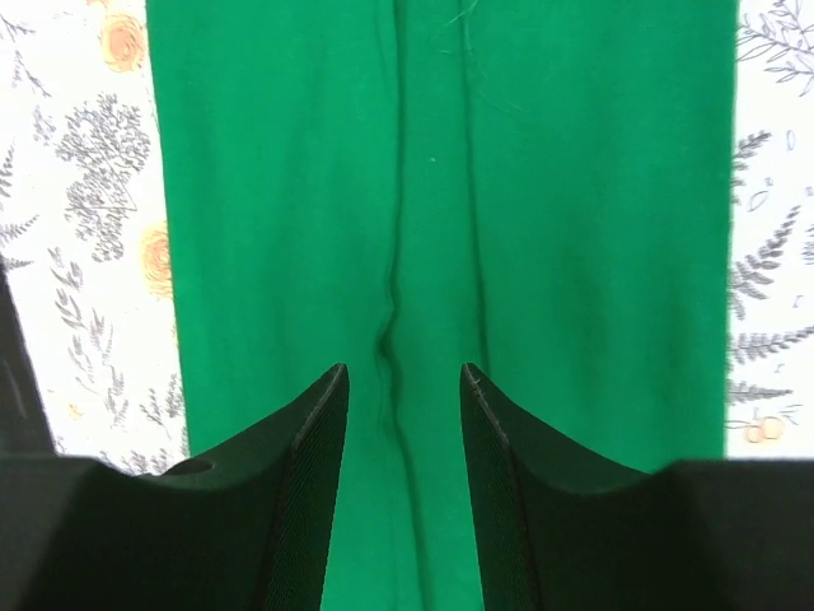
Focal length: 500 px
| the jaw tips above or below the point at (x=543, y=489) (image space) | above |
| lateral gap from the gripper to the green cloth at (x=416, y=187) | 0.005 metres right |
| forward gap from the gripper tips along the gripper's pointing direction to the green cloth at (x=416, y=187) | 0.092 metres |
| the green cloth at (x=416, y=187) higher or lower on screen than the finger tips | higher |
